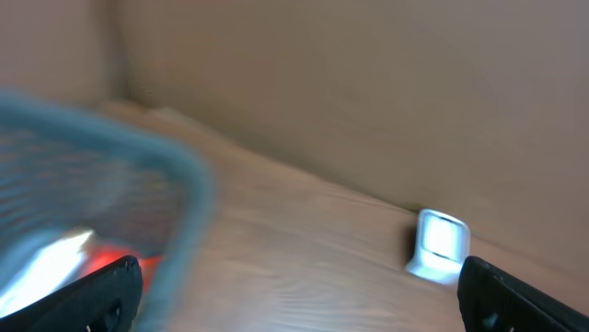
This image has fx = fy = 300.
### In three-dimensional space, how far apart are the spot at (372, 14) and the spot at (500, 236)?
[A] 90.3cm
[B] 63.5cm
[B]

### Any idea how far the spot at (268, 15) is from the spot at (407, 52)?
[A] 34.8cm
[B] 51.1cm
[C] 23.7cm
[C]

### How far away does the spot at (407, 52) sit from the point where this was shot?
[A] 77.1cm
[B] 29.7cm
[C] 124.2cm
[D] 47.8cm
[D]

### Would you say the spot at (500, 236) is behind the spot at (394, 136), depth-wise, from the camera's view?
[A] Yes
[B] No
[A]

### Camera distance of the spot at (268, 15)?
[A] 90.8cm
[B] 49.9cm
[B]

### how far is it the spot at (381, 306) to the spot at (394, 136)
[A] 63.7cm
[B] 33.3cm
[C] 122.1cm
[B]

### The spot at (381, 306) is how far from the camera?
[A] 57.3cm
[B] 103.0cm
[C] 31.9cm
[A]

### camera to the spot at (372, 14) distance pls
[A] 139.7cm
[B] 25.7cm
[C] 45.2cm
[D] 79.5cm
[C]

